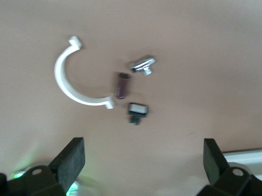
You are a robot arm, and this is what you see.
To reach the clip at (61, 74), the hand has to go left.
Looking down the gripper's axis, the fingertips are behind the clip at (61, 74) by 0.328 meters.
